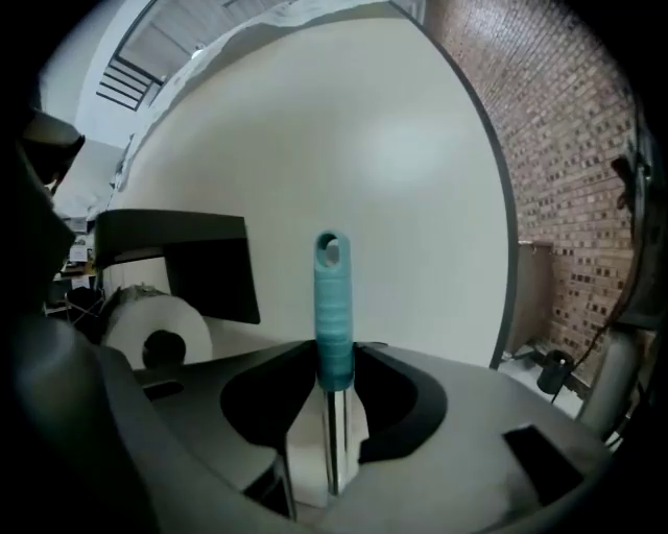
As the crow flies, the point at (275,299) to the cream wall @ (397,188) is 13 centimeters.
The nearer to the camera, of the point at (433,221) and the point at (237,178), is the point at (433,221).
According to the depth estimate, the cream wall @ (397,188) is 10 centimeters from the camera.
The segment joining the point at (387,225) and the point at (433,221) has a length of 3 centimeters.
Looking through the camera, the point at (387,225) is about 10 centimeters away.
